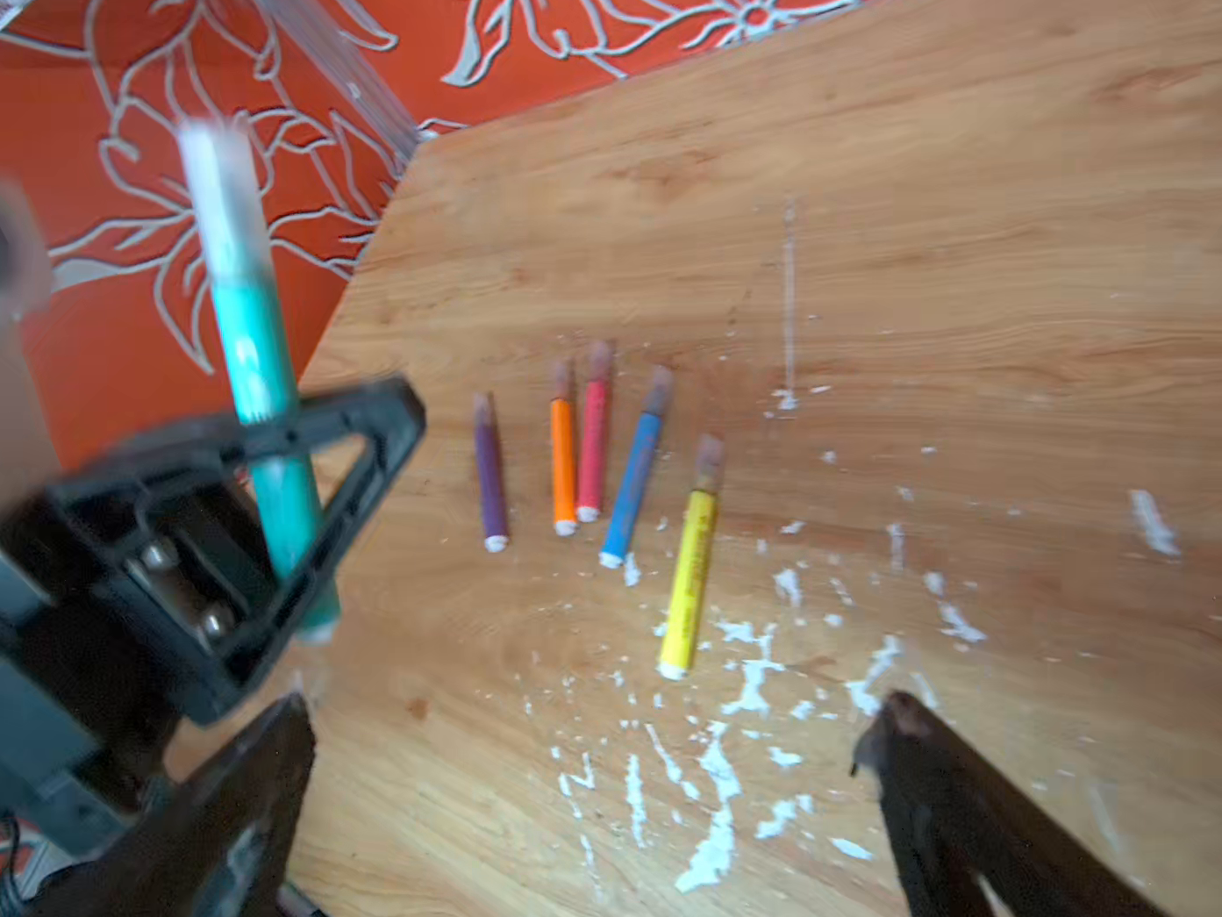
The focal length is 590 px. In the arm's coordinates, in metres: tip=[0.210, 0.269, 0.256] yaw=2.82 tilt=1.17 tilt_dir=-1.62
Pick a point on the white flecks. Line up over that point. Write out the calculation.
White flecks: pixel (720, 769)
Going straight down, the gripper lands at: (877, 795)
Error right in the picture ≈ -0.071 m
Error up in the picture ≈ 0.012 m
Picture right, in the arm's axes = (cos(yaw), sin(yaw)) = (cos(2.82), sin(2.82)) = (-0.949, 0.316)
Picture up, in the arm's axes = (-sin(yaw), cos(yaw)) = (-0.316, -0.949)
Move = error right × picture right + error up × picture up = -0.071 × (-0.949, 0.316) + 0.012 × (-0.316, -0.949) = (0.064, -0.034) m
Target = tip + move = (0.210, 0.269) + (0.064, -0.034) = (0.274, 0.235) m
Distance to move = √(0.064² + (-0.034)²) = 0.072 m
Lined up before the move (within 0.02 m)? 0.072 ≥ 0.02, so no
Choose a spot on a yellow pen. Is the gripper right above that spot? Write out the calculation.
Yellow pen: pixel (689, 580)
Going straight down, the gripper lands at: (877, 795)
Error right in the picture ≈ -0.071 m
Error up in the picture ≈ 0.099 m
Picture right, in the arm's axes = (cos(yaw), sin(yaw)) = (cos(2.82), sin(2.82)) = (-0.949, 0.316)
Picture up, in the arm's axes = (-sin(yaw), cos(yaw)) = (-0.316, -0.949)
Move = error right × picture right + error up × picture up = -0.071 × (-0.949, 0.316) + 0.099 × (-0.316, -0.949) = (0.036, -0.116) m
Target = tip + move = (0.210, 0.269) + (0.036, -0.116) = (0.246, 0.153) m
Distance to move = √(0.036² + (-0.116)²) = 0.121 m
Lined up (within 0.02 m)? 0.121 ≥ 0.02, so no
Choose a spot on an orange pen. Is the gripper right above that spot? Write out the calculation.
Orange pen: pixel (563, 465)
Going straight down, the gripper lands at: (877, 795)
Error right in the picture ≈ -0.156 m
Error up in the picture ≈ 0.190 m
Picture right, in the arm's axes = (cos(yaw), sin(yaw)) = (cos(2.82), sin(2.82)) = (-0.949, 0.316)
Picture up, in the arm's axes = (-sin(yaw), cos(yaw)) = (-0.316, -0.949)
Move = error right × picture right + error up × picture up = -0.156 × (-0.949, 0.316) + 0.190 × (-0.316, -0.949) = (0.088, -0.230) m
Target = tip + move = (0.210, 0.269) + (0.088, -0.230) = (0.298, 0.039) m
Distance to move = √(0.088² + (-0.230)²) = 0.246 m
Lined up (within 0.02 m)? 0.246 ≥ 0.02, so no
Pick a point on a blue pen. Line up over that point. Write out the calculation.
Blue pen: pixel (632, 489)
Going straight down, the gripper lands at: (877, 795)
Error right in the picture ≈ -0.104 m
Error up in the picture ≈ 0.161 m
Picture right, in the arm's axes = (cos(yaw), sin(yaw)) = (cos(2.82), sin(2.82)) = (-0.949, 0.316)
Picture up, in the arm's axes = (-sin(yaw), cos(yaw)) = (-0.316, -0.949)
Move = error right × picture right + error up × picture up = -0.104 × (-0.949, 0.316) + 0.161 × (-0.316, -0.949) = (0.048, -0.186) m
Target = tip + move = (0.210, 0.269) + (0.048, -0.186) = (0.258, 0.083) m
Distance to move = √(0.048² + (-0.186)²) = 0.192 m
Lined up before the move (within 0.02 m)? 0.192 ≥ 0.02, so no
